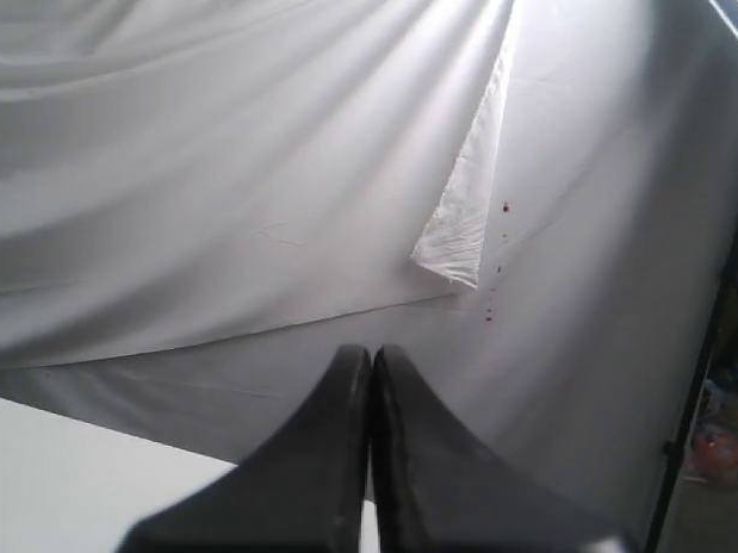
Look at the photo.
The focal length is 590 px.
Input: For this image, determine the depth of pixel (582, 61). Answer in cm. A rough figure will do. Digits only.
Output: 115
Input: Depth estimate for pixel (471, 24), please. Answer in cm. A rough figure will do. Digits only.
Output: 115
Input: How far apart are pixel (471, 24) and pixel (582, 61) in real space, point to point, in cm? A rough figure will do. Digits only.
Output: 23
